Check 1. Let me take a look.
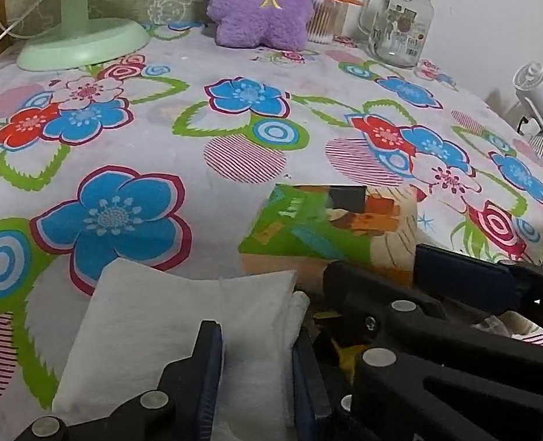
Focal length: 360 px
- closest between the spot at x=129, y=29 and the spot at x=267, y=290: the spot at x=267, y=290
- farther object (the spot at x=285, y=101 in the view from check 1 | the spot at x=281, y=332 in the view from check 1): the spot at x=285, y=101 in the view from check 1
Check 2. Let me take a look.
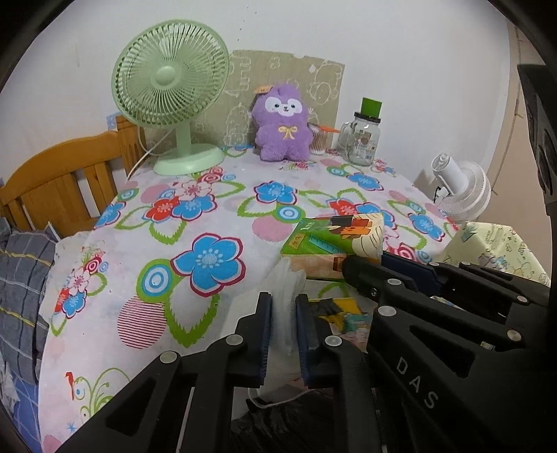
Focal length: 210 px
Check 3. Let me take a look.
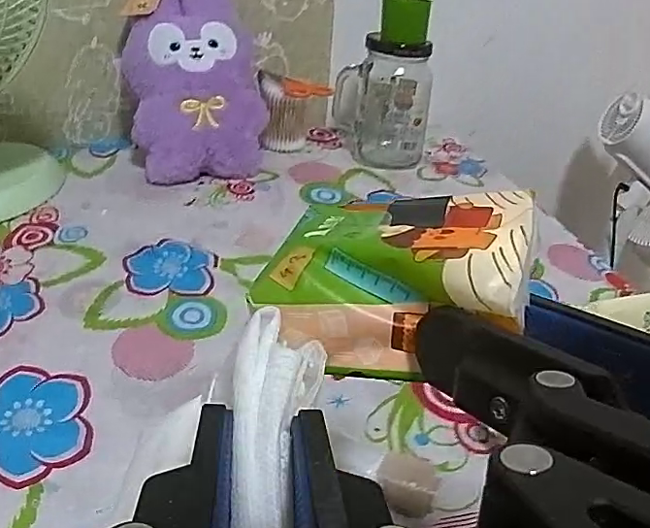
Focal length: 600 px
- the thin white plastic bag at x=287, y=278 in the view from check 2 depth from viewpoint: 0.125m
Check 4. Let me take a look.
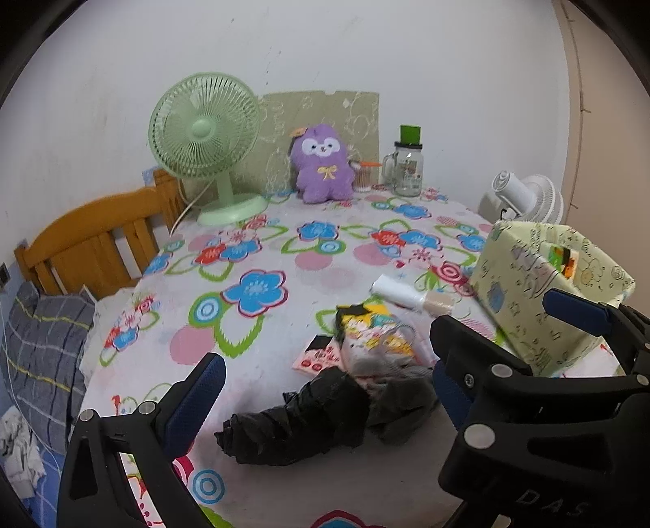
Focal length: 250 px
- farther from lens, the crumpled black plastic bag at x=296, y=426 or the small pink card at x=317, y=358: the small pink card
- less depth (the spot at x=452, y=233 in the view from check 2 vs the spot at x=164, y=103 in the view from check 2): the spot at x=164, y=103 in the view from check 2
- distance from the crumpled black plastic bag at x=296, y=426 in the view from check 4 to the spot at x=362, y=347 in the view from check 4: 0.076m
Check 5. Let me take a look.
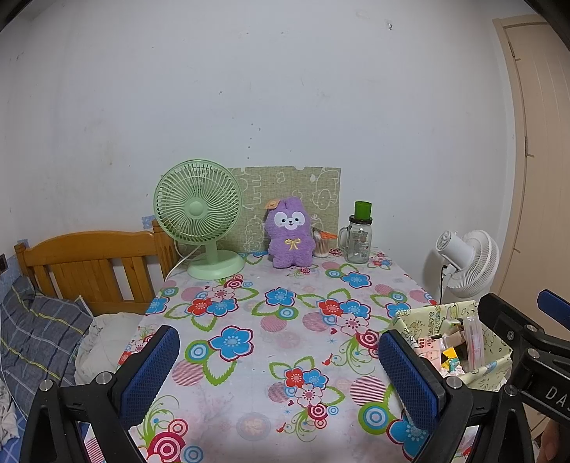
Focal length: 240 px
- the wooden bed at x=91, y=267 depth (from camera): 0.714m
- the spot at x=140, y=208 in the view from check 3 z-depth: 0.536m
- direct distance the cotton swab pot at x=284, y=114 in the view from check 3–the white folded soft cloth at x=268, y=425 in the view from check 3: 0.571m
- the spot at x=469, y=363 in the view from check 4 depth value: 0.071m
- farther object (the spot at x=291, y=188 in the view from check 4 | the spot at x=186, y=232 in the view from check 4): the spot at x=291, y=188 in the view from check 4
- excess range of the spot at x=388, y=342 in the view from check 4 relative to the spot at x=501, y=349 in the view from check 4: 0.119m
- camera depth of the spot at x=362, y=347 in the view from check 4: 0.183m
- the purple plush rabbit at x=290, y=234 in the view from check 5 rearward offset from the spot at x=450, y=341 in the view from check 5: 0.408m
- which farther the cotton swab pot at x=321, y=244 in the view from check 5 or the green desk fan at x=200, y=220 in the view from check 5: the cotton swab pot
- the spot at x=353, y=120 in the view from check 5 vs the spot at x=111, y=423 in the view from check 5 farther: the spot at x=353, y=120 in the view from check 5
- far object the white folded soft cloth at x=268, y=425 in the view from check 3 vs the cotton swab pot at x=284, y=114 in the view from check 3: the cotton swab pot
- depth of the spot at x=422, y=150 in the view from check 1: 0.289m
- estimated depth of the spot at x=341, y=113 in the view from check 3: 0.659m
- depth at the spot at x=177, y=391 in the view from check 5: 0.282m
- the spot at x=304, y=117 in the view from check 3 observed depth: 0.664m
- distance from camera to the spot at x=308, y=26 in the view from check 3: 0.686m
